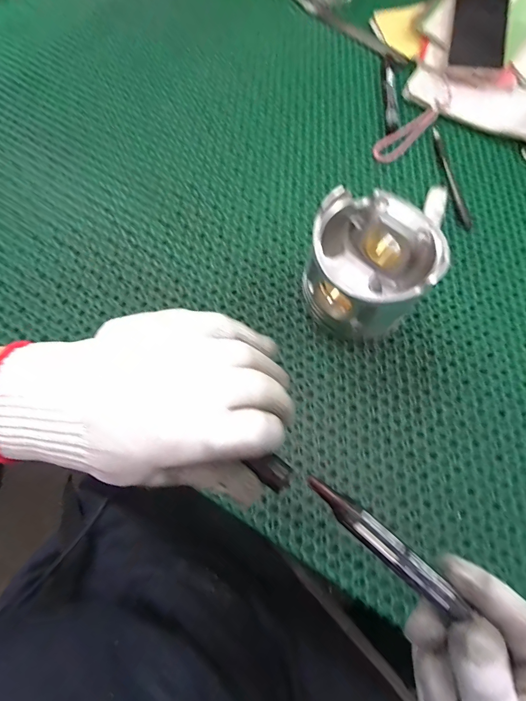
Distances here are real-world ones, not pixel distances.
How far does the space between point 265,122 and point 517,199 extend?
1.082ft

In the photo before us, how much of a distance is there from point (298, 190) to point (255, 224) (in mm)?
73

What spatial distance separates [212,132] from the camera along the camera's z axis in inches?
18.30

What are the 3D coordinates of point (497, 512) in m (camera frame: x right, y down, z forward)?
(0.206, 0.142, 0.312)

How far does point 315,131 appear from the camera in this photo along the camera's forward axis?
0.468 metres

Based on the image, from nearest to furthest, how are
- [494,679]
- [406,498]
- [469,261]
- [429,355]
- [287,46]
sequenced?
[494,679], [406,498], [429,355], [469,261], [287,46]

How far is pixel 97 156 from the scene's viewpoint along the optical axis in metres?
0.453

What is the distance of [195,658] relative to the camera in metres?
0.293

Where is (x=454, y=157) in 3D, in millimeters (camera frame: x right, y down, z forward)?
(244, -246, 450)

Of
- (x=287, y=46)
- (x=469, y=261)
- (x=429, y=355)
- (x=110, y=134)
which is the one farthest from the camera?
(x=287, y=46)

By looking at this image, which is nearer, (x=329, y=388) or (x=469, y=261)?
(x=329, y=388)

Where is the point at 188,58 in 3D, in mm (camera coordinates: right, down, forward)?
(-103, -410, 503)

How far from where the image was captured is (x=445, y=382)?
1.155ft

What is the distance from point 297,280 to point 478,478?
25.8 centimetres

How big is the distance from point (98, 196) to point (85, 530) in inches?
15.65

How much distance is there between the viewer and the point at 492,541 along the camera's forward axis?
12.03 inches

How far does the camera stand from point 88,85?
481 millimetres

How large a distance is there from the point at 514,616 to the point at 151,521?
0.389 m

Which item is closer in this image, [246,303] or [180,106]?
[246,303]

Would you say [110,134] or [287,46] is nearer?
[110,134]

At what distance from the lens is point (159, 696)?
0.707ft

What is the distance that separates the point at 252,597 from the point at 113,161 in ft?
1.861

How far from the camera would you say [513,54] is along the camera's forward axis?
48.2 centimetres
